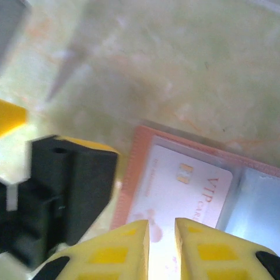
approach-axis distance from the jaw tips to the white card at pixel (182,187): 1.9 inches.
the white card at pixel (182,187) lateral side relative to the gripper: Right.
